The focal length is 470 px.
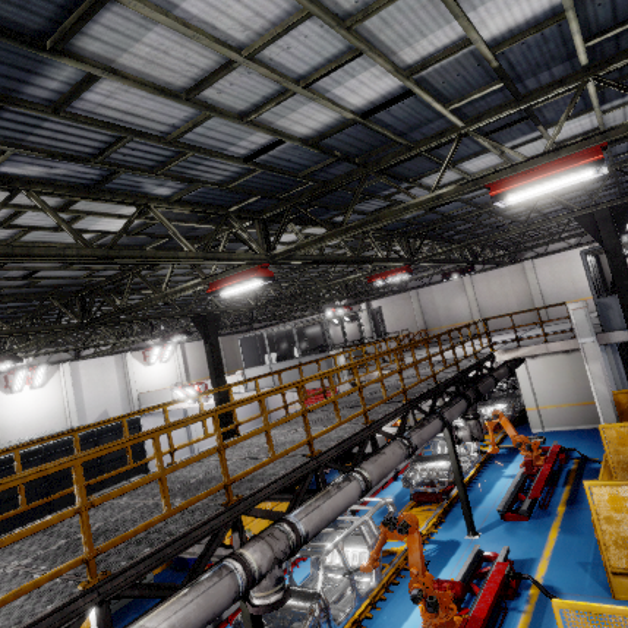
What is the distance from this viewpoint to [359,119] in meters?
6.46

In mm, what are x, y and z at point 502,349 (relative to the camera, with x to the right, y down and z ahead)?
(7493, 1307, 18300)

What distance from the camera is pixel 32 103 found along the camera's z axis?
4.78 metres

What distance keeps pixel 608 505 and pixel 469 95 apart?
8.27 meters

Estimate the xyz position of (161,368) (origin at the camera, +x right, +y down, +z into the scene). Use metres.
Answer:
(-10.68, 3.63, 34.31)

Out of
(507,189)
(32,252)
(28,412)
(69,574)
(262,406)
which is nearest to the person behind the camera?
(69,574)

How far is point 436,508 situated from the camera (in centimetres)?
1498

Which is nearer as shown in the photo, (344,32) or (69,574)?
(344,32)

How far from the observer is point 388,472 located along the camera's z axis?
9.36 meters

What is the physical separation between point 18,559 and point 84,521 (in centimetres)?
226

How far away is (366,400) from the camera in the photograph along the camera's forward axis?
44.0 feet

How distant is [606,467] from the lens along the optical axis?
12.3m

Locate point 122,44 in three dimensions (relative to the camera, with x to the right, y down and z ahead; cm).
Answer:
(-174, -247, 417)

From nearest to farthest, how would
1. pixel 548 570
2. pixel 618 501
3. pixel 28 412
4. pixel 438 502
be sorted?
pixel 618 501, pixel 548 570, pixel 438 502, pixel 28 412

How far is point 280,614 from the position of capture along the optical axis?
1005 centimetres

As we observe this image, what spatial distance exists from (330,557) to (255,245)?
810 cm

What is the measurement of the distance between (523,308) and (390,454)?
73.2 feet

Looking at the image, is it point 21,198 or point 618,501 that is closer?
point 21,198

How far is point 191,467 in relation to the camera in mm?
10021

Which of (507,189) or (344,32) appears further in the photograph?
(507,189)

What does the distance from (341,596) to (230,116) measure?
10574 mm

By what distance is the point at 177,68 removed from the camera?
15.3 ft

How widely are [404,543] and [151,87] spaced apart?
1336 cm
